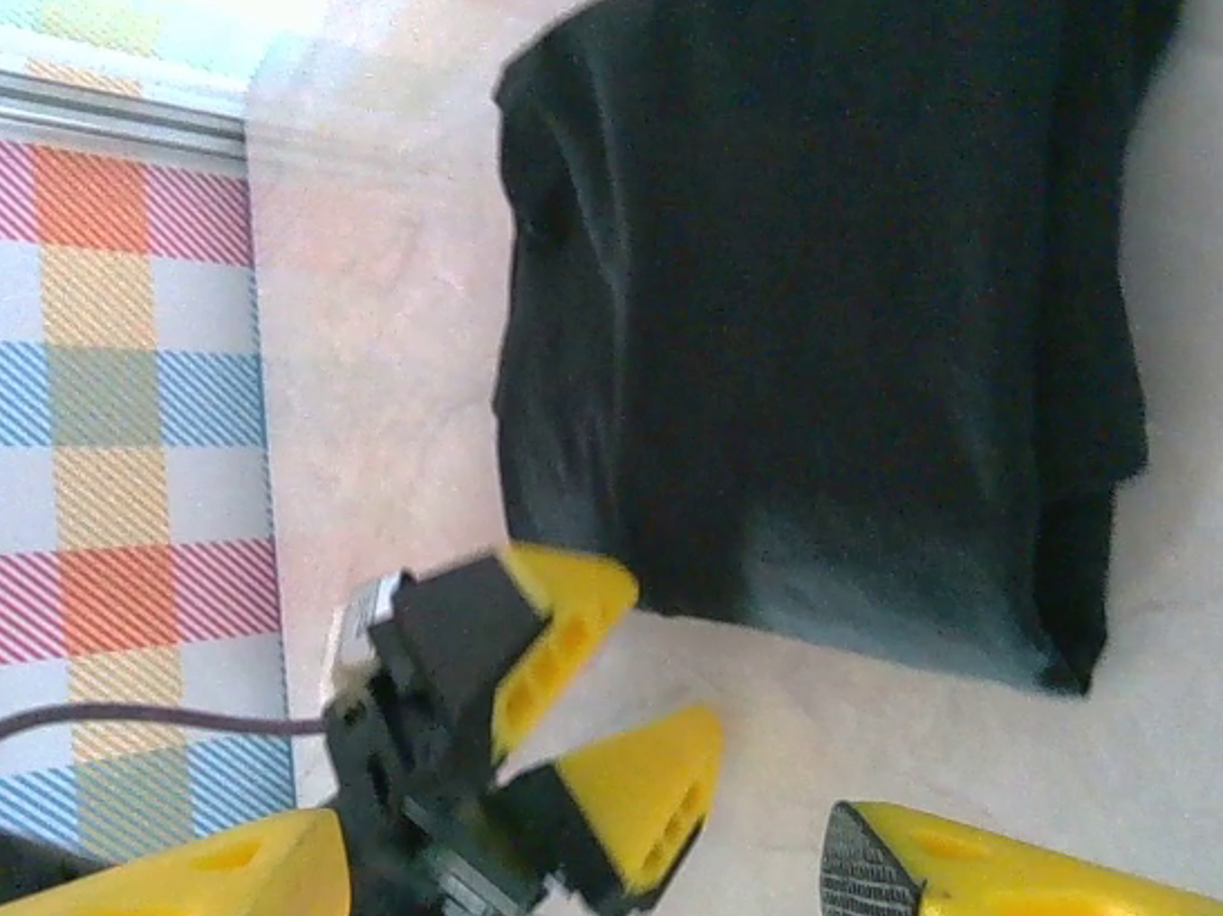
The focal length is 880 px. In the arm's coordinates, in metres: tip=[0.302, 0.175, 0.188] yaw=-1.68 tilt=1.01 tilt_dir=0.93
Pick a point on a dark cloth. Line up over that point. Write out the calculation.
Dark cloth: at (816, 377)
Going straight down, the gripper lands at: (1220, 662)
Gap right in the picture ≈ -0.073 m
Gap up in the picture ≈ 0.069 m
Picture right, in the arm's axes = (cos(yaw), sin(yaw)) = (cos(-1.68), sin(-1.68)) = (-0.109, -0.994)
Picture up, in the arm's axes = (-sin(yaw), cos(yaw)) = (0.994, -0.109)
Move = gap right × picture right + gap up × picture up = -0.073 × (-0.109, -0.994) + 0.069 × (0.994, -0.109) = (0.077, 0.065) m
Goal = tip + move = (0.302, 0.175) + (0.077, 0.065) = (0.379, 0.240) m
Length of the move = √(0.077² + 0.065²) = 0.101 m
Lined up before the move (within 0.02 m)? 0.101 ≥ 0.02, so no
